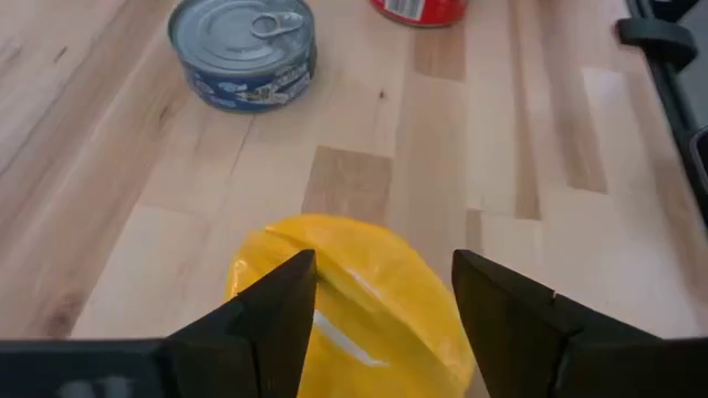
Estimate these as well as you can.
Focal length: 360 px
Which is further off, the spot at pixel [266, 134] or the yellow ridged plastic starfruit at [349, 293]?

The spot at pixel [266, 134] is farther.

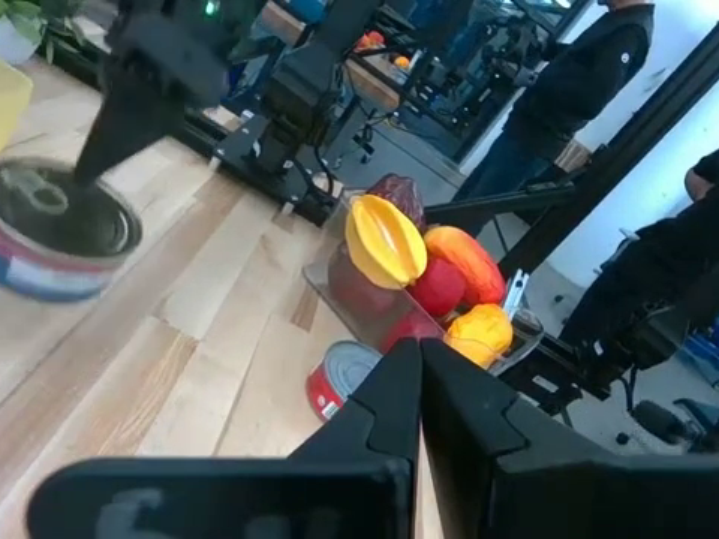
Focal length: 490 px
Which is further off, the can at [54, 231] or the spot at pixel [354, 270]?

The spot at pixel [354, 270] is farther.

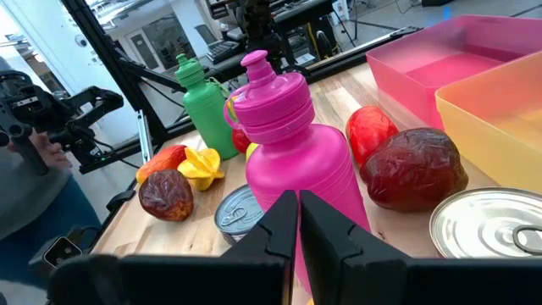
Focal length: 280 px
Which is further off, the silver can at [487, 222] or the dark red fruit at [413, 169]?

The dark red fruit is farther.

